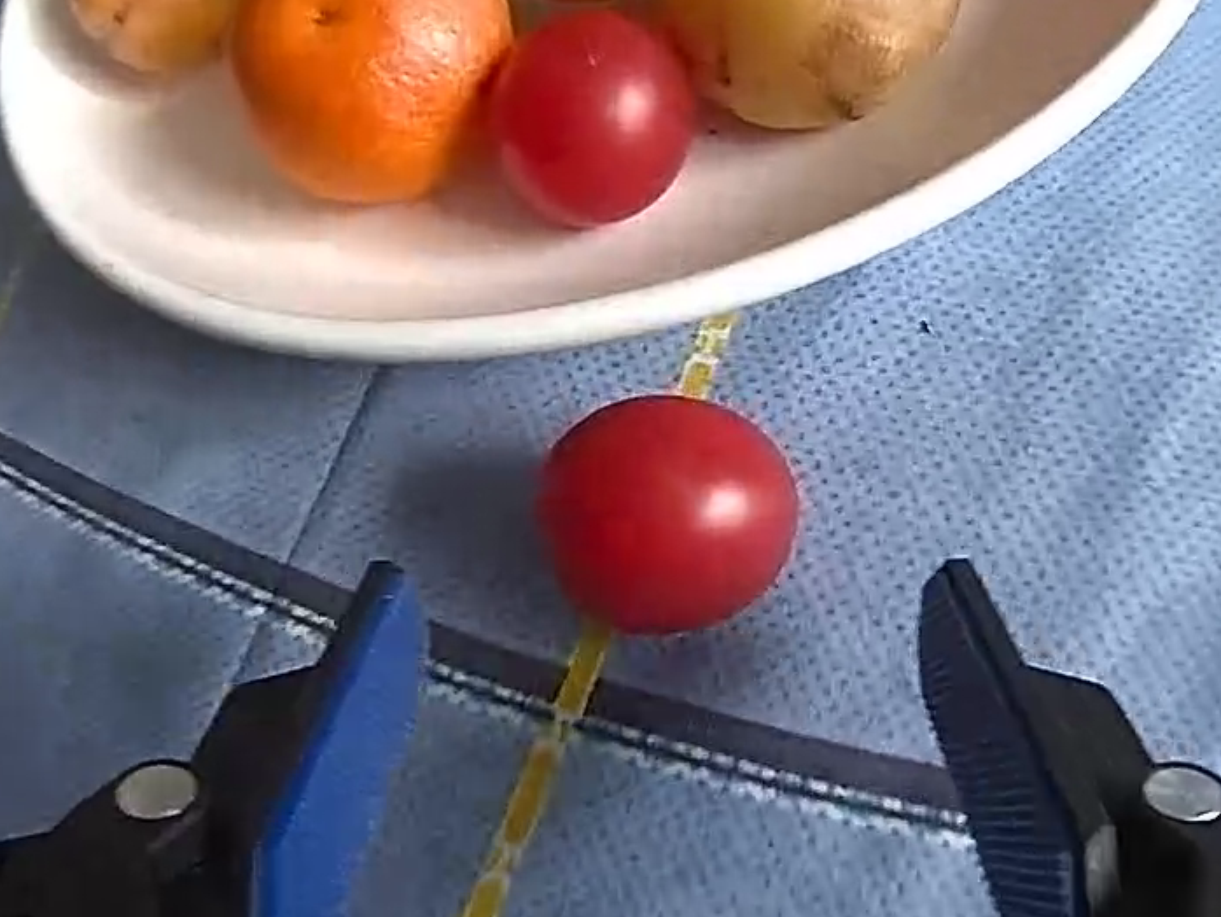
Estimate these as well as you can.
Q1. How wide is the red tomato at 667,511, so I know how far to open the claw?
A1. It measures about 33mm.

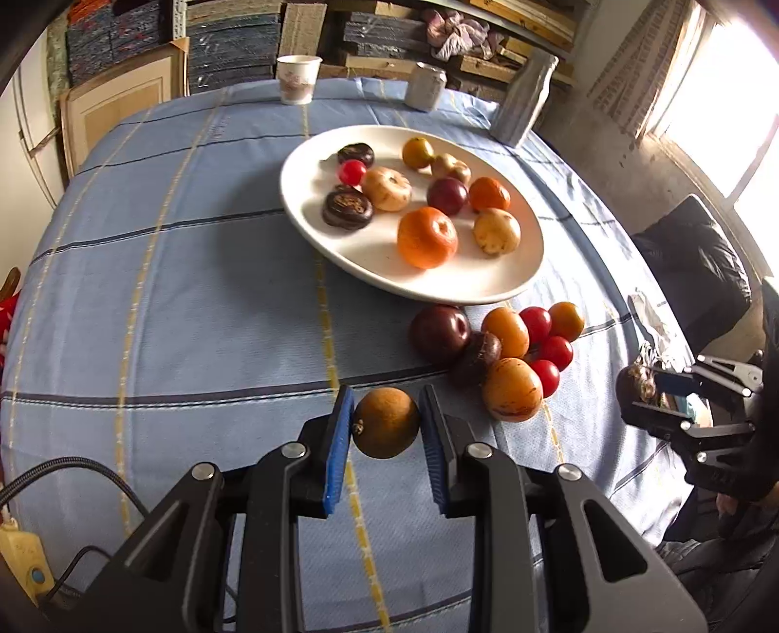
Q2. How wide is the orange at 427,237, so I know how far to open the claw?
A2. It measures about 46mm.

